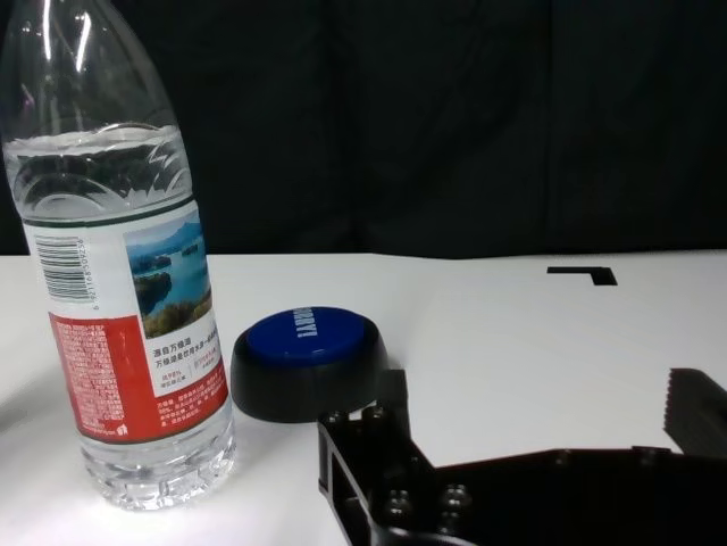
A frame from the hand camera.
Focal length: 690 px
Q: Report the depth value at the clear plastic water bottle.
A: 237 mm
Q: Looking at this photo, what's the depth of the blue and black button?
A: 341 mm
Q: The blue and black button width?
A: 80 mm
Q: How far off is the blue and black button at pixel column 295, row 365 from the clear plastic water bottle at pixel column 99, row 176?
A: 141 mm
